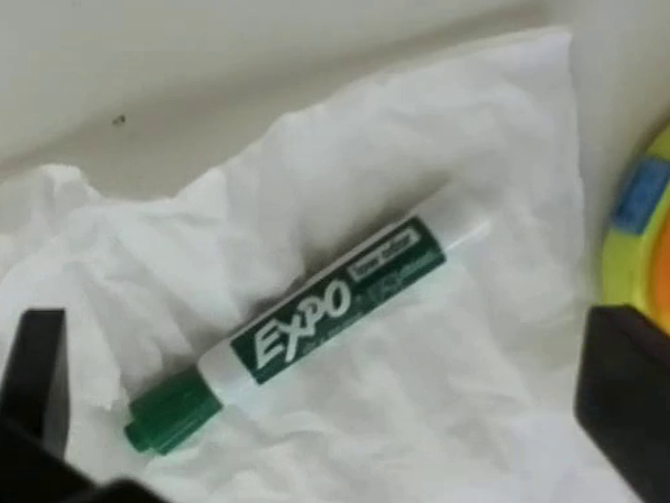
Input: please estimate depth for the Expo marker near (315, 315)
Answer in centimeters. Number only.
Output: 28.1
